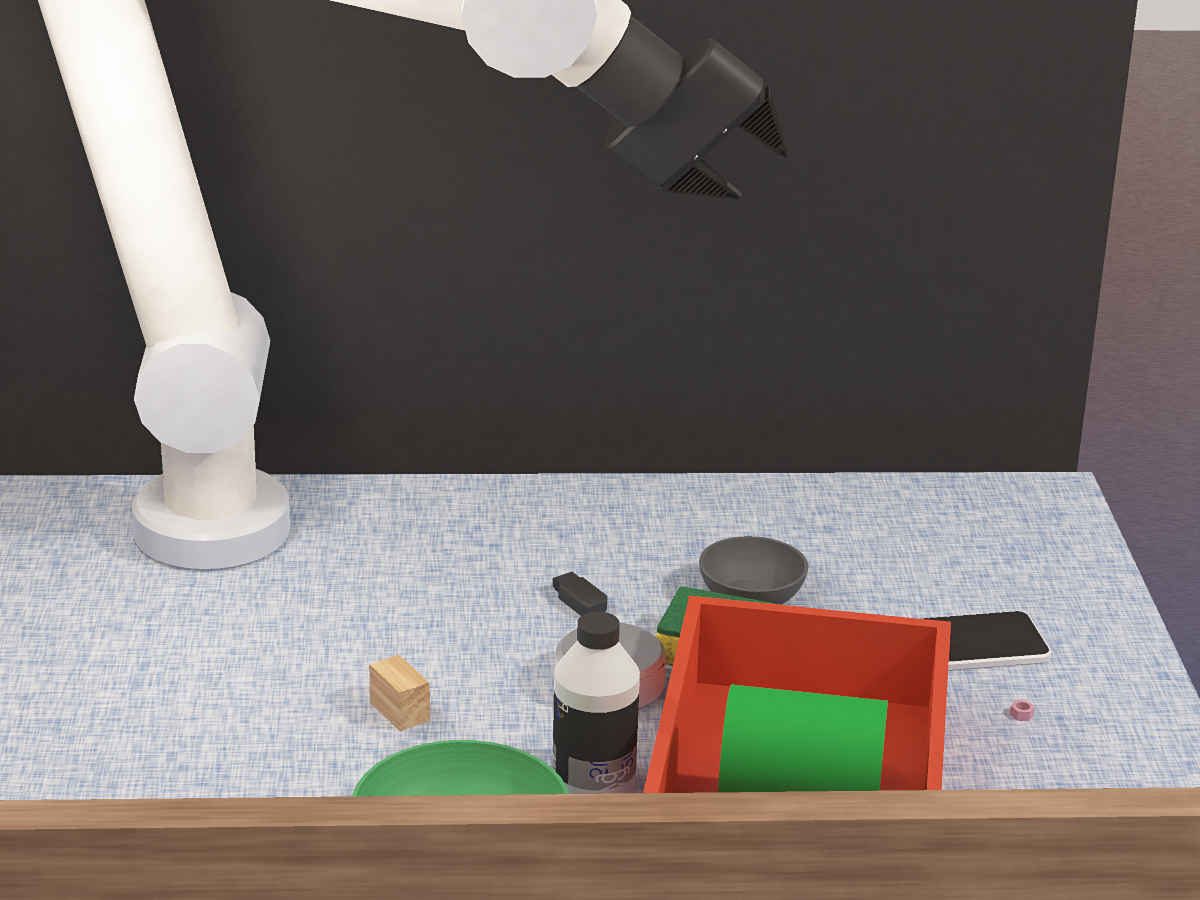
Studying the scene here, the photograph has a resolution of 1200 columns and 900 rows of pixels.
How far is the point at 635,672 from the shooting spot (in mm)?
1794

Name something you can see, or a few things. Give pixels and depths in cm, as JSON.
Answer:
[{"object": "nut", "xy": [1022, 710], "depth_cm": 192.8}, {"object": "plug", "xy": [579, 594], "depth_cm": 204.9}]

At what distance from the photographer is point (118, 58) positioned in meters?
1.92

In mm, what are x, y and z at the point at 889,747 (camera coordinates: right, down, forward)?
(217, 223, 1889)

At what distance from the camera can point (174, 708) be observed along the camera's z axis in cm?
191.7

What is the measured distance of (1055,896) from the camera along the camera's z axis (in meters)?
1.06

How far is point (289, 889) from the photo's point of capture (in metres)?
1.03

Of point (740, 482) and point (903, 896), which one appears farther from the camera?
point (740, 482)

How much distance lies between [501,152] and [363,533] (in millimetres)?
356

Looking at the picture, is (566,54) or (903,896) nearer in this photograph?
(903,896)

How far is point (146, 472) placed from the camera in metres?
2.34

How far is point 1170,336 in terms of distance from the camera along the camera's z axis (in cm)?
477.8

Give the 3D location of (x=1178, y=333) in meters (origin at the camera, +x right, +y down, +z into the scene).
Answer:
(1.100, -0.221, 4.791)

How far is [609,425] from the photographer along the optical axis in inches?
92.21

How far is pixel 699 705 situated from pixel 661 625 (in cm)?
7.8

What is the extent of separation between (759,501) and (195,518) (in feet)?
1.62

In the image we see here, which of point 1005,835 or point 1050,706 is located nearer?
point 1005,835

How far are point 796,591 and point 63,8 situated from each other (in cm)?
73.5
